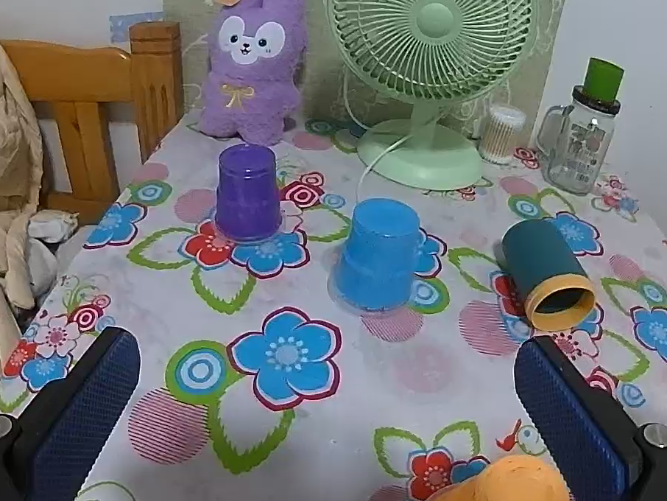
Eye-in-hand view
- If a laser pointer's dot moved from the blue cup at (378, 261) to the purple cup at (246, 191) on a screen displaying this picture, would it travel left or right?
- Left
- To carry the purple cup at (246, 191) over to the blue cup at (378, 261), should the arm head toward the left side of the frame?
- No
